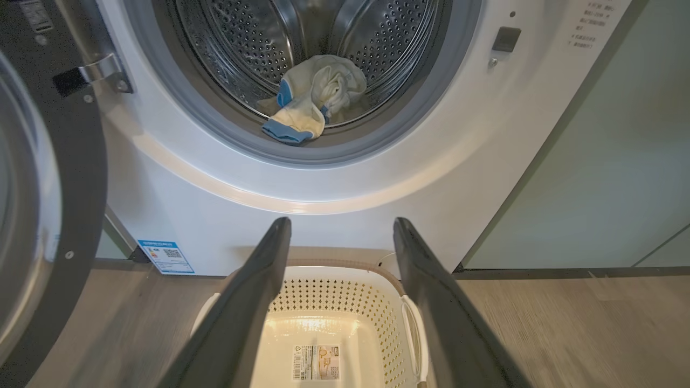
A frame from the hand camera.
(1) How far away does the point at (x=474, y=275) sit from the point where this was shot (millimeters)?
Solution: 610 mm
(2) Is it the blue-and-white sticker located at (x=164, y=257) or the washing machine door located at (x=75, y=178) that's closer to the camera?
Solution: the washing machine door
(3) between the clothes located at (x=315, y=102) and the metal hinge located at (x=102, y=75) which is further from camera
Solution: the clothes
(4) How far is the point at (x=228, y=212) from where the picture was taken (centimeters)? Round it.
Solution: 40 cm
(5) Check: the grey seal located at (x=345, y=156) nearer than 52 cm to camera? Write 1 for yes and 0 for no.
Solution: 1
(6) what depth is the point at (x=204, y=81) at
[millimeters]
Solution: 318 mm
